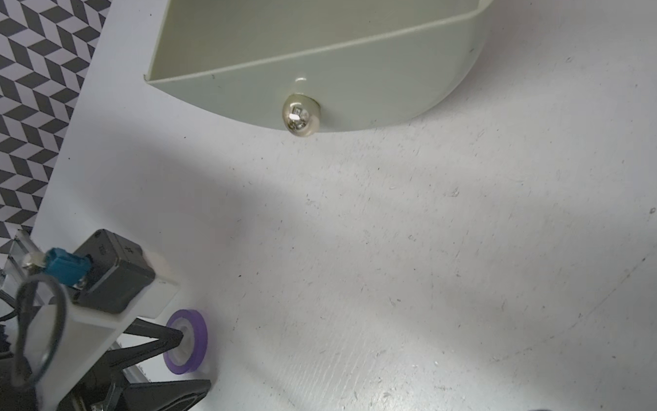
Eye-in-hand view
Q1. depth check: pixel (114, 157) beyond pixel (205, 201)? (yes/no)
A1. yes

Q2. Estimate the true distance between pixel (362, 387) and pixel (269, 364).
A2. approx. 7.4cm

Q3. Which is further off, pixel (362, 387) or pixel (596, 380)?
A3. pixel (362, 387)

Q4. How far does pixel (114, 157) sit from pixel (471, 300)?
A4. approx. 43.4cm

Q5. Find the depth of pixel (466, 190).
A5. approx. 19.3cm

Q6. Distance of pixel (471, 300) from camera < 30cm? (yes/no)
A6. yes

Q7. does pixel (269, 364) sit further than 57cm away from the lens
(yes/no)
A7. no

